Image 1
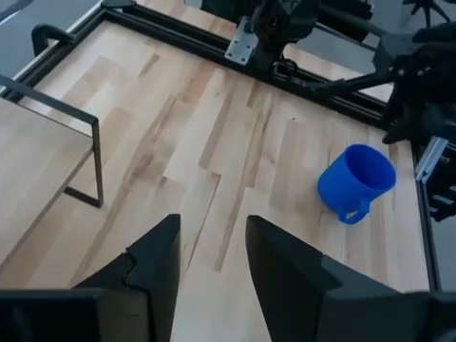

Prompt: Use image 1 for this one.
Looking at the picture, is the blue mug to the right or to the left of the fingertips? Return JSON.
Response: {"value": "right"}

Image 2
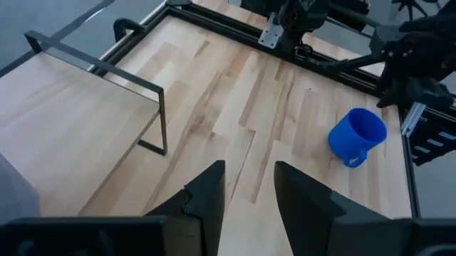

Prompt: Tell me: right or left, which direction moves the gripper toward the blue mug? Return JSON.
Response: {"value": "right"}

